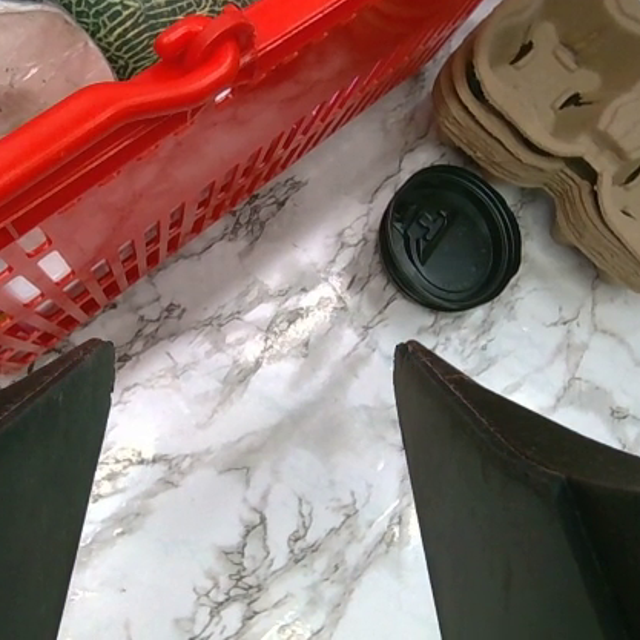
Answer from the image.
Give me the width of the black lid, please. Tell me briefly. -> 9.0 cm
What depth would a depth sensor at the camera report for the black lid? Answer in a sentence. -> I'd estimate 39.1 cm.
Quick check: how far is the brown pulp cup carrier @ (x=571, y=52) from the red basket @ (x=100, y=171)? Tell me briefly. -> Approximately 36.2 cm.
